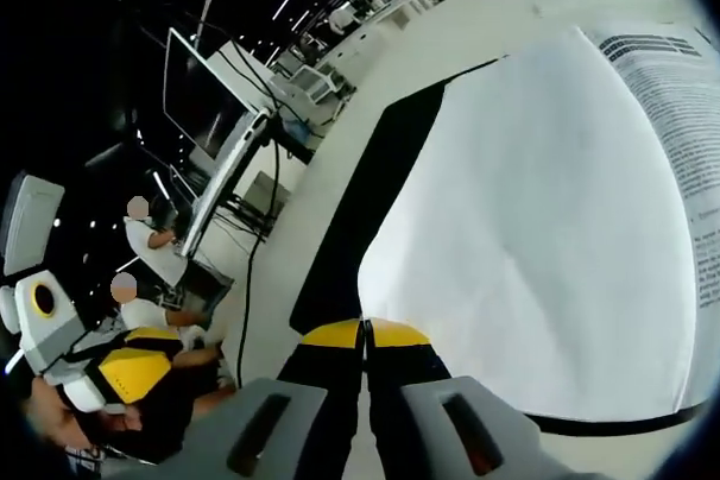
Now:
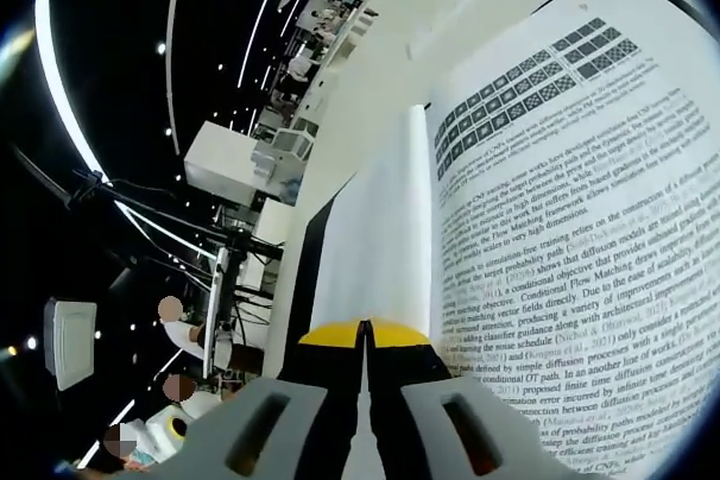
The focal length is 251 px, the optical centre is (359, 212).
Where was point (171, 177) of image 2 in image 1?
hidden
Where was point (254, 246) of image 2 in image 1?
[284, 135]
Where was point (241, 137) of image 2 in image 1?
[260, 64]
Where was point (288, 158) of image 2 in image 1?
[300, 98]
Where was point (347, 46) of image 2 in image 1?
[399, 15]
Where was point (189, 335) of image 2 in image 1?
[148, 242]
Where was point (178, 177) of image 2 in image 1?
hidden
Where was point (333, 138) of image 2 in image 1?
[423, 52]
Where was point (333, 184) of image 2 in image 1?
[441, 74]
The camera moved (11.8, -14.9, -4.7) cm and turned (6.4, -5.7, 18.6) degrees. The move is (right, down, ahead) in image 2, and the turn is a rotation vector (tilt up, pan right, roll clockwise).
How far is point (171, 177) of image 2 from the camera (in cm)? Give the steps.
In image 1: hidden, so can't triangulate
Depth by eye ~ 353.5 cm
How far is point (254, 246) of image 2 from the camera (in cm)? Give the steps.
In image 1: (284, 135)
Lens distortion: too large to triangulate
Depth by eye ~ 61.4 cm
